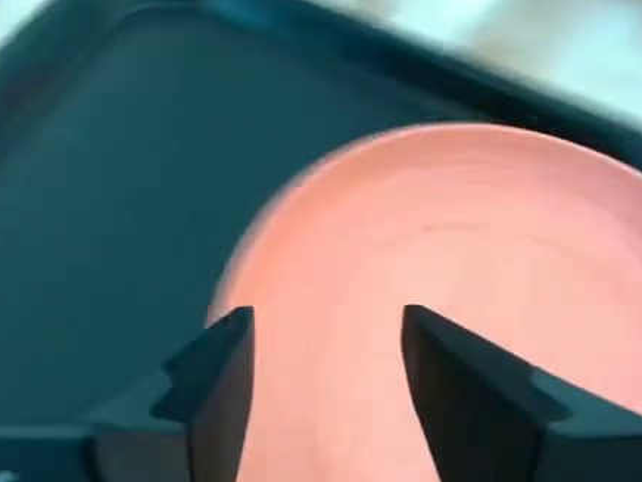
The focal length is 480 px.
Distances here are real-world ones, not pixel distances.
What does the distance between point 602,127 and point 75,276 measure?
0.299 m

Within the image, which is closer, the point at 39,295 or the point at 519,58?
the point at 39,295

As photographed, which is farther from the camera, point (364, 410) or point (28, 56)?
point (28, 56)

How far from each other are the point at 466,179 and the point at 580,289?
71mm

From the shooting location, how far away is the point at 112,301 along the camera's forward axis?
0.196m

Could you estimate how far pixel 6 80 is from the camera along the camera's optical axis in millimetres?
230

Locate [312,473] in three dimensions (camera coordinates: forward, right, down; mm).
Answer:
(172, -3, 84)

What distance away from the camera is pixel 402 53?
0.290 m

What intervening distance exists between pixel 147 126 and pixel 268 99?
0.070m

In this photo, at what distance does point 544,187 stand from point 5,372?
245 mm

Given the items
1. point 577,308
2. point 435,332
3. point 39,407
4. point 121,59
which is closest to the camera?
point 435,332

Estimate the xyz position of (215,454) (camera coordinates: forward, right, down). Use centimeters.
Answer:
(6.9, -1.6, 3.1)

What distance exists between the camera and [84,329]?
0.188m

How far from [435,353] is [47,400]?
15.6 cm

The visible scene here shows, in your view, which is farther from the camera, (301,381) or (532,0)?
(532,0)

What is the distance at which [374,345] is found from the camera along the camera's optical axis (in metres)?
0.201

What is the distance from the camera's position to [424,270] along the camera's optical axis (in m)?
0.217

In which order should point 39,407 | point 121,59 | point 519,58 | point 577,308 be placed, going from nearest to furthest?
point 39,407 → point 577,308 → point 121,59 → point 519,58

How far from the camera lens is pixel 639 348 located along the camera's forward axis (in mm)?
216

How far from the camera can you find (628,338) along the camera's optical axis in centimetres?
21.7

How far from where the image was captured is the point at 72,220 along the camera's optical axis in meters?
0.210

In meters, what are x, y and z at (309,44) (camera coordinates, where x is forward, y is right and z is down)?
(0.295, -0.008, -0.122)

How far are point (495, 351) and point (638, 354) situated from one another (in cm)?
17.3
